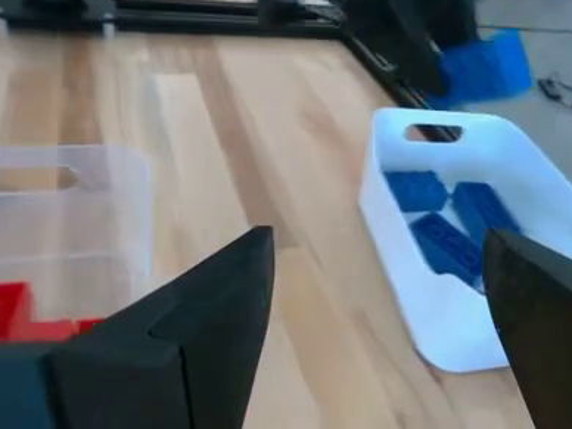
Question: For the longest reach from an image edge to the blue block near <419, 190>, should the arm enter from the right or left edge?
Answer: left

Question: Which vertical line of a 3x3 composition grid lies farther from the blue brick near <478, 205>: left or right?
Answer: left

